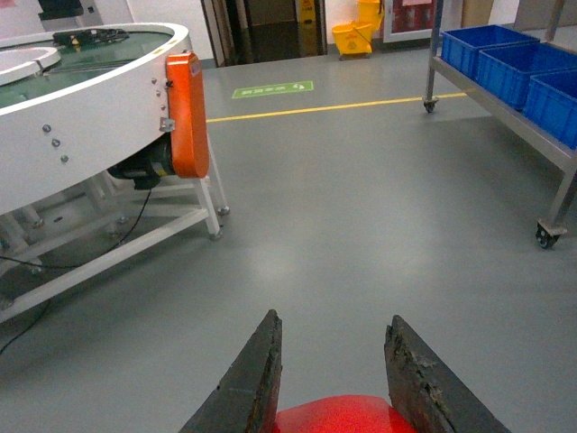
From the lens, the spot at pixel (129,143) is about 3.7 feet away.
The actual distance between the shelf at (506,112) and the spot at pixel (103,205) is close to 6.3 feet.
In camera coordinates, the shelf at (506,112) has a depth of 5.3 feet.
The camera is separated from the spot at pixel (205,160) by 4.5 feet.
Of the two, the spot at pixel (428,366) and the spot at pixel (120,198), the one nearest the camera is the spot at pixel (428,366).
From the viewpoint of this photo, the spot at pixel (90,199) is 5.6 feet away.
